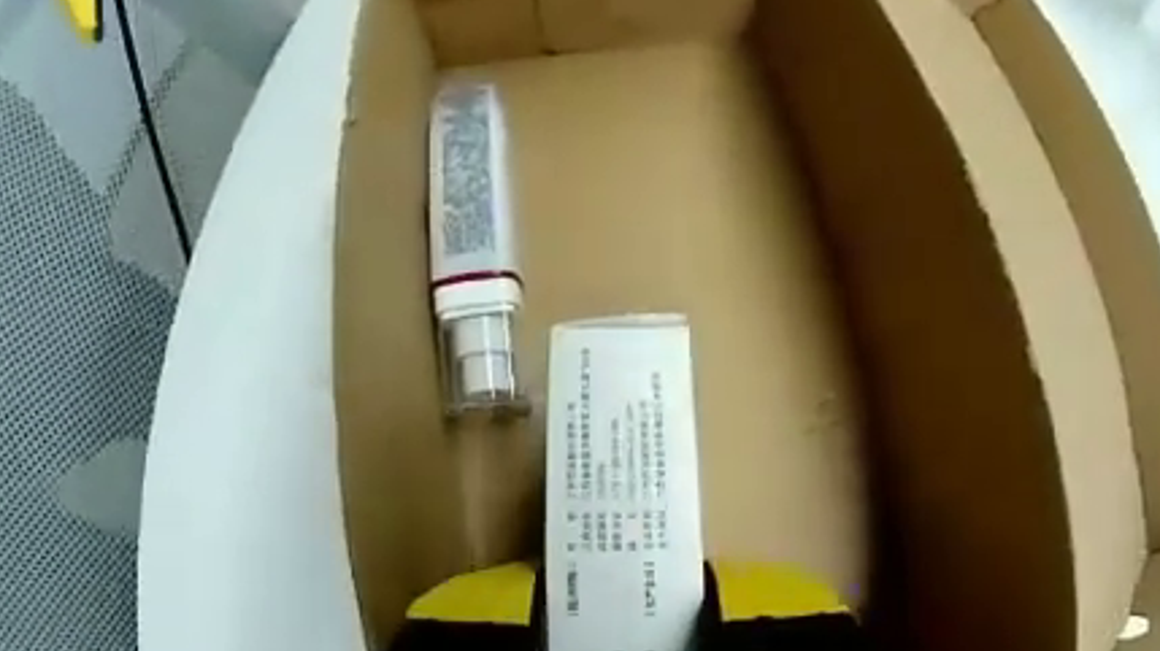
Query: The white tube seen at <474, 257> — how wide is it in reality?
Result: roughly 2.7 centimeters
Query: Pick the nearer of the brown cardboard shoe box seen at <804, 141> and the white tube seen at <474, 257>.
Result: The white tube is nearer the lens.
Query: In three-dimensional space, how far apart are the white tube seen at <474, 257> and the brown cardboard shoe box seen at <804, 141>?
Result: 13.4 centimeters
